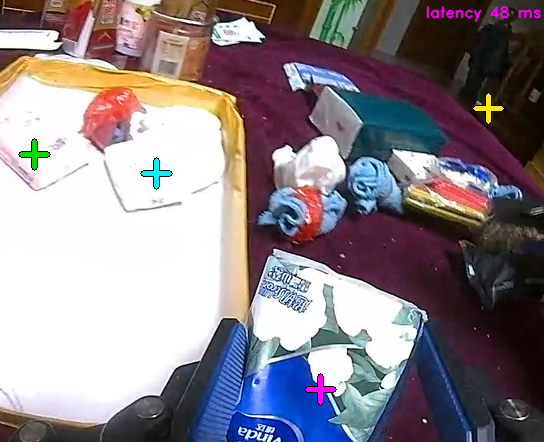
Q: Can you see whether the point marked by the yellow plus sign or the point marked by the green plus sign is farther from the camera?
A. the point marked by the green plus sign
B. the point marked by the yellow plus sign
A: B. the point marked by the yellow plus sign
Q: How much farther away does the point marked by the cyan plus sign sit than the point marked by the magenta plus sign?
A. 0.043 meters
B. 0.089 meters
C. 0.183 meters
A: C. 0.183 meters
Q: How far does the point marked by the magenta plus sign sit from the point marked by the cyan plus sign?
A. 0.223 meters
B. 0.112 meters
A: A. 0.223 meters
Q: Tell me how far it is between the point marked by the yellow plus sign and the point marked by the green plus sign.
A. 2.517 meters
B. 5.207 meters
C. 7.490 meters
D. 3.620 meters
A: D. 3.620 meters
